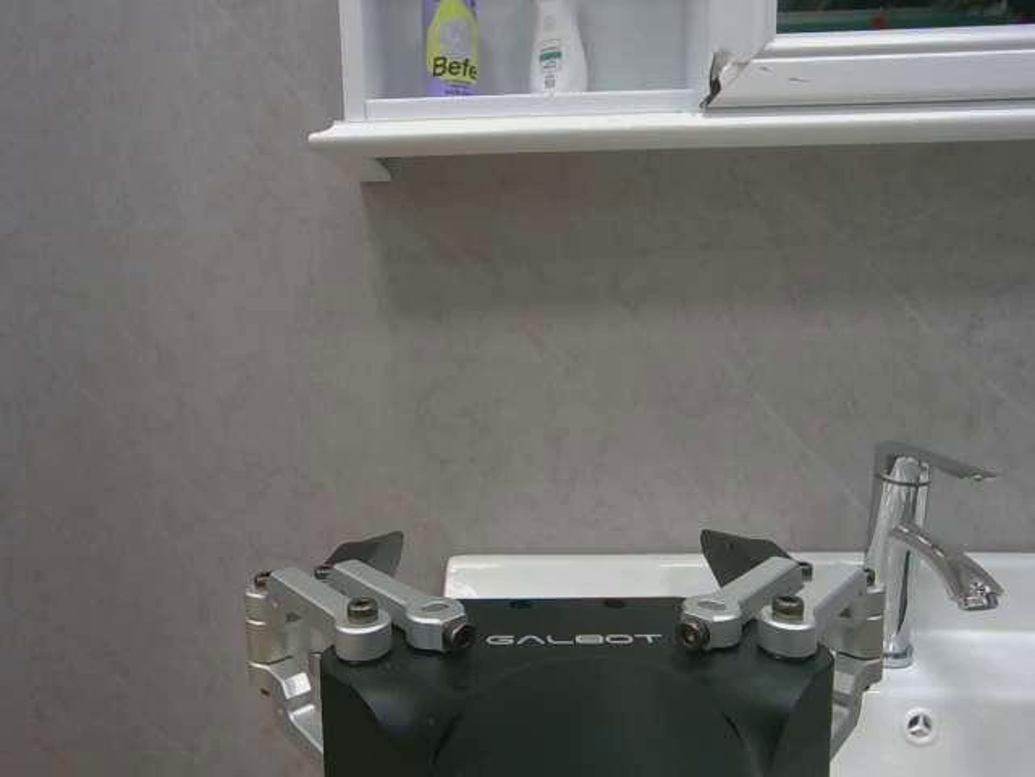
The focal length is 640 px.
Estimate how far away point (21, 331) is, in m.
0.62
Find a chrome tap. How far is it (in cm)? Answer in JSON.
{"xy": [899, 538], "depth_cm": 51.1}
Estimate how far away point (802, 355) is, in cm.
59.2
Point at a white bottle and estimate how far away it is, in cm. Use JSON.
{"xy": [558, 55], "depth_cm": 50.0}
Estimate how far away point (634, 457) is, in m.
0.61
